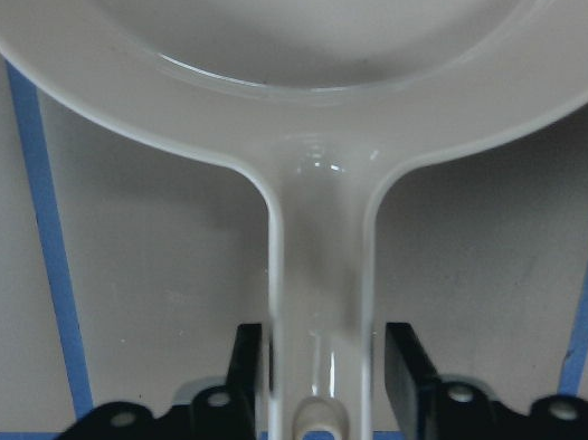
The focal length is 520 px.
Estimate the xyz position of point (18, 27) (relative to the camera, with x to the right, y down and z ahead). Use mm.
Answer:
(-77, -54, 145)

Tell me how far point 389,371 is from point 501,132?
2.79 inches

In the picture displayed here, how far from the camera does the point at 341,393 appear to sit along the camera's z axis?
0.546ft

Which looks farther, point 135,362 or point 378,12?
point 135,362

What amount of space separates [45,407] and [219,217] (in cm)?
13.3

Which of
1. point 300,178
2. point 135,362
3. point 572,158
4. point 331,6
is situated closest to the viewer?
point 300,178

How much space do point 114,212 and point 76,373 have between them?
0.281 ft

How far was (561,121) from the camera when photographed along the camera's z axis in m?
0.208

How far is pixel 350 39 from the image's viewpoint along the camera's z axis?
19.2 cm

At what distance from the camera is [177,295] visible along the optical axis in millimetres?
231

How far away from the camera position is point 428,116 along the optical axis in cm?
16.3

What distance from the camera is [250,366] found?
0.411 ft

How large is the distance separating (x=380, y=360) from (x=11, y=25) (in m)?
0.175

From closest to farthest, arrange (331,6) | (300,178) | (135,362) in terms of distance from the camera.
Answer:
(300,178)
(331,6)
(135,362)

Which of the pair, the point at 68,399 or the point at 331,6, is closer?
the point at 331,6

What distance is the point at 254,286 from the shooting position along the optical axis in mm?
232

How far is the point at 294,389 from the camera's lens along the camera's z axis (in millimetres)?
165

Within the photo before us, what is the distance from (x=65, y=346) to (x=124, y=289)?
0.140 ft

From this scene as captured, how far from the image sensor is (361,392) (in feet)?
0.540

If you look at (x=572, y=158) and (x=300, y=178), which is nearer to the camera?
(x=300, y=178)

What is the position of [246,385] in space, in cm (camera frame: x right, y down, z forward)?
(-1.1, 3.7, 11.7)

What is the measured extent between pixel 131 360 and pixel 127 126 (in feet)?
0.465

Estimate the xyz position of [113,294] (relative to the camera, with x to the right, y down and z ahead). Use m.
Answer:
(-0.080, 0.033, 0.230)
